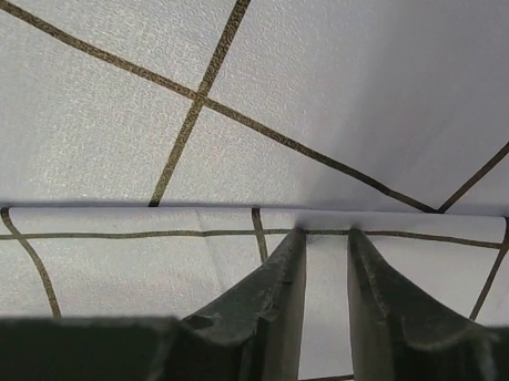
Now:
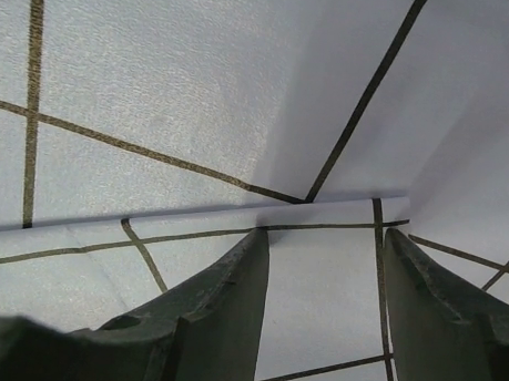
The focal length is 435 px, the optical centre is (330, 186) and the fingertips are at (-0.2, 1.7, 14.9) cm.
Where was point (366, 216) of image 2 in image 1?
[496, 236]
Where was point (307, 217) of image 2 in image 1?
[435, 226]
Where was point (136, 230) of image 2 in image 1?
[264, 221]
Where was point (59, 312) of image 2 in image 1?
[157, 292]
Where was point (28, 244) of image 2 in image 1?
[151, 222]
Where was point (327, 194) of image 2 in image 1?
[461, 207]
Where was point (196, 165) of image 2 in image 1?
[344, 165]
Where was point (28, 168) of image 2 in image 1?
[175, 150]
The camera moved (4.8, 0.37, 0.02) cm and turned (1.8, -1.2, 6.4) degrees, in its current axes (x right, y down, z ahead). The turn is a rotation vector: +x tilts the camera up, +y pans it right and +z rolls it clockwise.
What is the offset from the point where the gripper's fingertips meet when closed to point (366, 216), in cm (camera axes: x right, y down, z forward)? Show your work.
Match in image 1: (496, 236)
Lens distortion: small
Without the rotation = (496, 236) rotated by (-1.8, 1.2, -6.4) degrees = (512, 231)
Disparity in x = 512 - 366 = 146 px
Pixels from centre = 512 - 330 = 182 px
Depth = (focal length · move right - pixels from centre · move ahead) / disparity = (435 · 4.8 - 182 · 0.02) / 146 = (2088 - 3.64) / 146 = 2084.36 / 146 = 14.3 cm
Right of the camera = (x - centre x) · depth / focal length = (366 - 330) · 14.3 / 435 = 1.2 cm
Down from the camera = (y - centre y) · depth / focal length = (216 - 186) · 14.3 / 435 = 1.0 cm
Offset = (right, down, depth) - fingertips = (1.2, 1.0, 14.3) - (-0.2, 1.7, 14.9) = (1.4, -0.7, -0.6) cm
Between the fingers? yes
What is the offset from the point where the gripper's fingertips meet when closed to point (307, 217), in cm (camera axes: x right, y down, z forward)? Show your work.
Match in image 1: (435, 226)
Lens distortion: small
Without the rotation = (435, 226) rotated by (-1.8, 1.2, -6.4) degrees = (450, 227)
Disparity in x = 450 - 307 = 143 px
Pixels from centre = 450 - 330 = 120 px
Depth = (focal length · move right - pixels from centre · move ahead) / disparity = (435 · 4.8 - 120 · 0.02) / 143 = (2088 - 2.4) / 143 = 2085.6 / 143 = 14.6 cm
Right of the camera = (x - centre x) · depth / focal length = (307 - 330) · 14.6 / 435 = -0.8 cm
Down from the camera = (y - centre y) · depth / focal length = (217 - 186) · 14.6 / 435 = 1.0 cm
Offset = (right, down, depth) - fingertips = (-0.8, 1.0, 14.6) - (-0.2, 1.7, 14.9) = (-0.6, -0.7, -0.3) cm
Between the fingers? yes
